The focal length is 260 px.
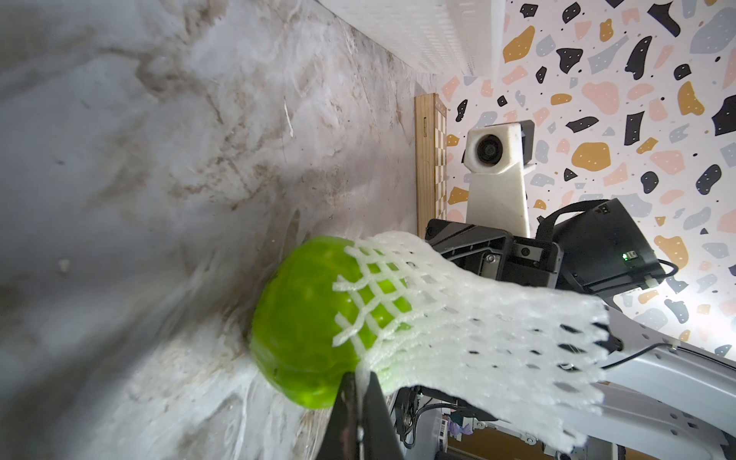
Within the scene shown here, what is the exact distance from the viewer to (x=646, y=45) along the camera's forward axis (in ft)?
1.460

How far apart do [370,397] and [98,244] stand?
90mm

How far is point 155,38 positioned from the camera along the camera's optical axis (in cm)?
8.5

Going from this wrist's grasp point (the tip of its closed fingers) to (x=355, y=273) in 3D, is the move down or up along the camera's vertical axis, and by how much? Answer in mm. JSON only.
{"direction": "up", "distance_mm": 37}

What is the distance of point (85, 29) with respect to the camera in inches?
2.77

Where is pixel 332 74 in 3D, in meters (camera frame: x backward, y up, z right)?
(-0.181, 0.108, -0.022)

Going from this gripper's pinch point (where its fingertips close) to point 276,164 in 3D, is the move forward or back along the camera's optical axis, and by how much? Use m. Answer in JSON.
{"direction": "forward", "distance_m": 0.041}

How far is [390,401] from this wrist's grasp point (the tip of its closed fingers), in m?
0.271

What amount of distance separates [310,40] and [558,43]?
56.4cm

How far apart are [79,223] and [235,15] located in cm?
9.8

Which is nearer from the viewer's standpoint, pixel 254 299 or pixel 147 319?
pixel 147 319

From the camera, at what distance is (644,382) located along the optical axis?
0.851 ft

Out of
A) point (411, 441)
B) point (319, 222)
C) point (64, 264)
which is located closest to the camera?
point (64, 264)

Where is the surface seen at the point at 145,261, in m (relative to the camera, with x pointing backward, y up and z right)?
(-0.085, -0.007, -0.072)

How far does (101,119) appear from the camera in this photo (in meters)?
0.074

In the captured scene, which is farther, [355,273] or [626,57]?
[626,57]

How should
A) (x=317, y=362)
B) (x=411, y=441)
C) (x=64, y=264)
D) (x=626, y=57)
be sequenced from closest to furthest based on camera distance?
(x=64, y=264)
(x=317, y=362)
(x=411, y=441)
(x=626, y=57)

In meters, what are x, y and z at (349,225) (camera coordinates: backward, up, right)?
(-0.211, 0.011, -0.012)

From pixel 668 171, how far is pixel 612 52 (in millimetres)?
231

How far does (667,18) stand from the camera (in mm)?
429

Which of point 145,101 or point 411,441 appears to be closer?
point 145,101

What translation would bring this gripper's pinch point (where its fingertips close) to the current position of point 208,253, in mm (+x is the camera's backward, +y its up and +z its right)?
(-9, 45, -63)

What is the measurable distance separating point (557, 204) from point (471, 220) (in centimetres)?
47.1

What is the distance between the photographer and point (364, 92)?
0.746 feet

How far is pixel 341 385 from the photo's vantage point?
0.084 meters

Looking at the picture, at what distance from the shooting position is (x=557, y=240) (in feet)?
0.751

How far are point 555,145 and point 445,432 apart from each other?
29.87 inches
